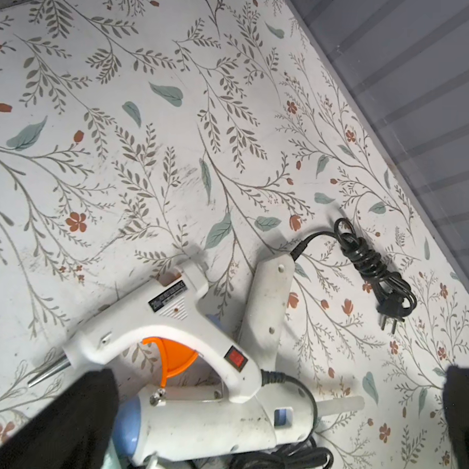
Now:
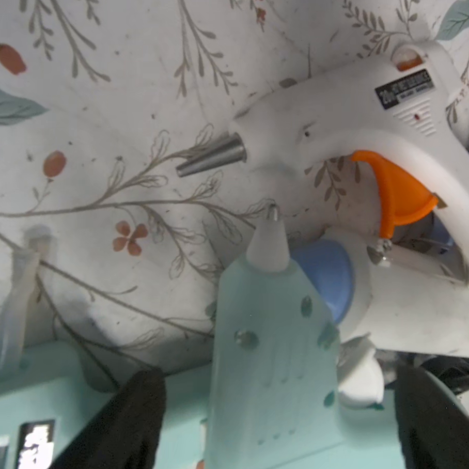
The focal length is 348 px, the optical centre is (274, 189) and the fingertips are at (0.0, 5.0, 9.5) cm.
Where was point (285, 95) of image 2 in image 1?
[92, 322]
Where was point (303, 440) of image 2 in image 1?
out of view
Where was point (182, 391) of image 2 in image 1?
out of view
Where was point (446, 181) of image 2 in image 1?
[195, 343]
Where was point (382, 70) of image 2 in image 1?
[153, 289]
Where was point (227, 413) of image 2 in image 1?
out of view
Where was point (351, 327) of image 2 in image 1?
[141, 450]
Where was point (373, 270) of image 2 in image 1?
[151, 410]
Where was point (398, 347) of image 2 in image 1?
[187, 456]
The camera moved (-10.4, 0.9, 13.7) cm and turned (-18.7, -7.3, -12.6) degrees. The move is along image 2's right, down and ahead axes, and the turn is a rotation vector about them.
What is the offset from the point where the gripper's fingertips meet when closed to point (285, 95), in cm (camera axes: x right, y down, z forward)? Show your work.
Same point in image 1: (92, 322)
Lens distortion: small
Corrected for the turn = (92, 322) rotated by (18.7, 7.3, 12.6) degrees = (142, 166)
Shift in x = 142 - 285 = -143 px
Pixels from centre = 142 - 274 = -132 px
Depth = (focal length * move right - pixels from centre * move ahead) / shift = (348 * (-10.4) - (-132) * 13.7) / (-143) = (-3619.2 - (-1808.4)) / (-143) = -1810.8 / (-143) = 12.7 cm
Right of the camera: about 0.4 cm
Down from the camera: about -3.2 cm
Offset = (right, down, depth) - fingertips = (0.4, -3.2, 12.7) - (0.0, 5.0, 9.5) = (0.4, -8.2, 3.2) cm
Between the fingers? no
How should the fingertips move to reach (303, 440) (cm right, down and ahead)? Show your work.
Same point in image 1: out of view, so can't triangulate
Estimated depth: about 10.5 cm
Right of the camera: about 0.9 cm
Down from the camera: about 7.1 cm
Offset = (right, down, depth) - fingertips = (0.9, 7.1, 10.5) - (0.0, 5.0, 9.5) = (0.9, 2.1, 1.0) cm
Between the fingers? no
